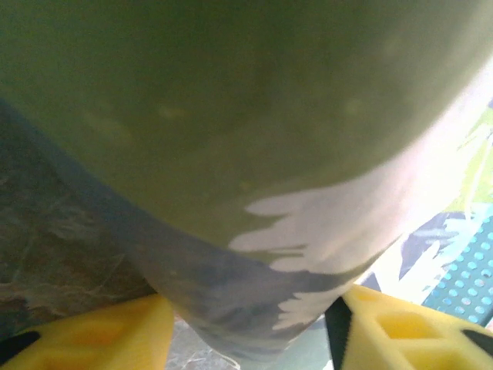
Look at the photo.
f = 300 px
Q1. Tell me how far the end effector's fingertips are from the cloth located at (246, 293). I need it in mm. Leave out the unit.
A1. 30

